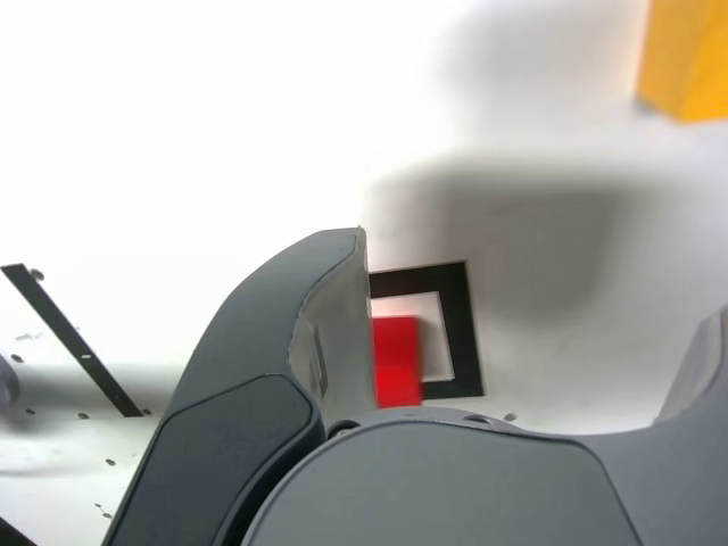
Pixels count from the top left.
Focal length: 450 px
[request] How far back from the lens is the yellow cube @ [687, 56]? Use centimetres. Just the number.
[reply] 14.5
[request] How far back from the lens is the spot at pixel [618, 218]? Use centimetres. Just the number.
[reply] 20.6
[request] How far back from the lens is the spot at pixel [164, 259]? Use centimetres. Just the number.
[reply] 25.9
